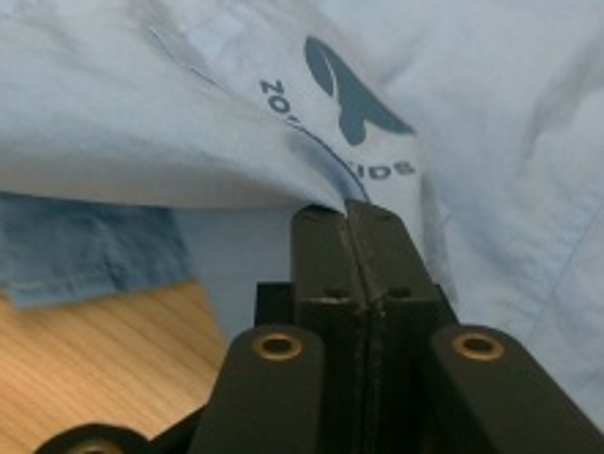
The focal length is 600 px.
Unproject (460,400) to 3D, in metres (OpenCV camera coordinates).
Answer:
(0.017, 0.018, 0.063)

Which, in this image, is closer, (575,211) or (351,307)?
(351,307)

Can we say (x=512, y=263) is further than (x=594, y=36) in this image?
No

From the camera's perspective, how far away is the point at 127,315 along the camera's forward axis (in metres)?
0.164

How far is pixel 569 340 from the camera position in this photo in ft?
0.560

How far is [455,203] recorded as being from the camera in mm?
179

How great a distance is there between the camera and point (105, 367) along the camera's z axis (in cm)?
15.8

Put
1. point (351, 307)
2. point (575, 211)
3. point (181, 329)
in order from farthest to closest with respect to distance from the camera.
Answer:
point (575, 211) > point (181, 329) > point (351, 307)

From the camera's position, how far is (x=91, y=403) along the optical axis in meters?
0.153

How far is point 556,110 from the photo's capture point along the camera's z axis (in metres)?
0.192

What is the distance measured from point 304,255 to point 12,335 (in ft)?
0.351

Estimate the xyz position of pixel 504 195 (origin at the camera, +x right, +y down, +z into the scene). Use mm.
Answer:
(62, -10, 182)

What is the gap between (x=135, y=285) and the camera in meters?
0.167

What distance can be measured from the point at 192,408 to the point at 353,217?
0.246ft

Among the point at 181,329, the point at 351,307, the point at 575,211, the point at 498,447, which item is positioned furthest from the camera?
the point at 575,211

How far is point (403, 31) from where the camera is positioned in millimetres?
199

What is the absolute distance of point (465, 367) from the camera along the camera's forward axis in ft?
0.223

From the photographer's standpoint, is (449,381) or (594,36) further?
(594,36)

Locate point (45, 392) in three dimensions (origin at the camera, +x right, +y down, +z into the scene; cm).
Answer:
(-6.7, 4.3, 15.4)

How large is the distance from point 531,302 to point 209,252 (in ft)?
0.308

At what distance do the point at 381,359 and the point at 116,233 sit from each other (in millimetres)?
109

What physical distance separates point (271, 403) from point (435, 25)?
16.9 cm
